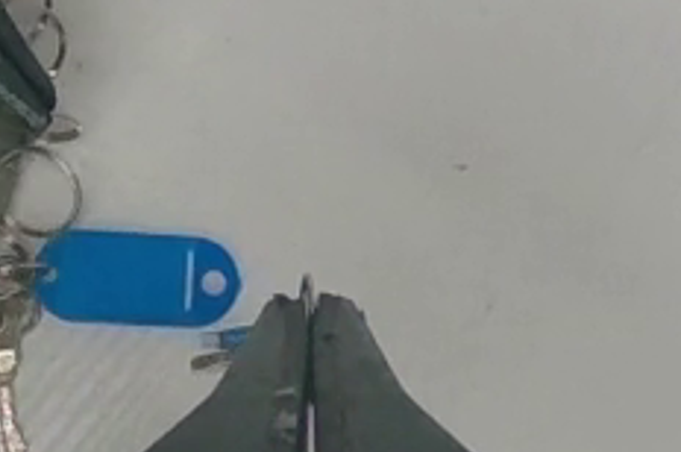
(1) Judging by the image, how wide do you think the blue tag at (104, 277) is?
Solution: 2.1 cm
(2) How long does the blue tag at (104, 277) measure from end to end?
Solution: 4.6 cm
(3) In this picture, how far from the camera is the blue tag at (104, 277)?
Solution: 27.3 cm
